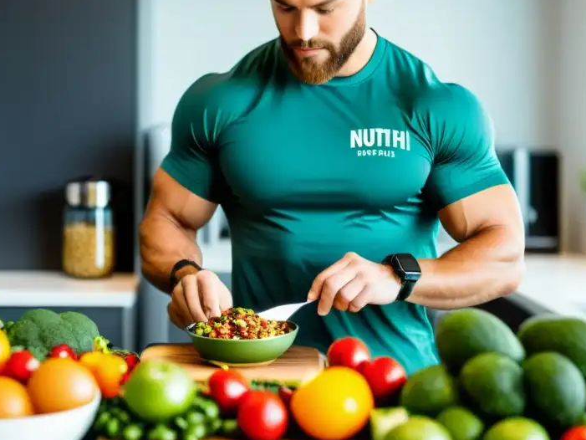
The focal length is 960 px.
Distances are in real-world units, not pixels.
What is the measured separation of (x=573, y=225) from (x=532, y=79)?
0.65 meters

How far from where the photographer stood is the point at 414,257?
1999 millimetres

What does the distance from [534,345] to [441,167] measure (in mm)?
732

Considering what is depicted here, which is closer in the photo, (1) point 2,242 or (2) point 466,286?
(2) point 466,286

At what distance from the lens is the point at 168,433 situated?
50.6 inches

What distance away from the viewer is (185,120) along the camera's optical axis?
2.07m

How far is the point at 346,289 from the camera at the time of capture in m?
1.73

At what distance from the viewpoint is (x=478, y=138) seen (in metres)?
2.01

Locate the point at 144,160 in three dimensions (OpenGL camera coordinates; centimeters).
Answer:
(-55, 22, -353)

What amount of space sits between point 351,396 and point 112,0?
2466 millimetres

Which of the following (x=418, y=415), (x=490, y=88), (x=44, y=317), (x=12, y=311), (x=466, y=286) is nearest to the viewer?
(x=418, y=415)

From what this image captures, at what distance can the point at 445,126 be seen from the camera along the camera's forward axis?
6.53ft

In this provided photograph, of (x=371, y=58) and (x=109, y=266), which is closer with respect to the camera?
(x=371, y=58)

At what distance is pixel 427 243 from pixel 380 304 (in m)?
0.31

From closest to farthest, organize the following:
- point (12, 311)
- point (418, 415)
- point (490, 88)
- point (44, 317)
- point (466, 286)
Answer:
point (418, 415) → point (44, 317) → point (466, 286) → point (12, 311) → point (490, 88)

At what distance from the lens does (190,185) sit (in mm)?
2100

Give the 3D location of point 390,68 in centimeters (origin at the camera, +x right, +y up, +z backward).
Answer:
(21, 33, -205)

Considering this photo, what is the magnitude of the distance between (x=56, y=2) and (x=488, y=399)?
265 centimetres

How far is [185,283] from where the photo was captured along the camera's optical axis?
181 centimetres

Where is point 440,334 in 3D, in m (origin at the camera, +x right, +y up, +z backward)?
(0.20, -0.16, -1.35)

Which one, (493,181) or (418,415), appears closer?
(418,415)

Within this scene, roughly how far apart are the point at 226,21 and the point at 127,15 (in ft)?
2.29

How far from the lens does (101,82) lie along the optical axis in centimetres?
345
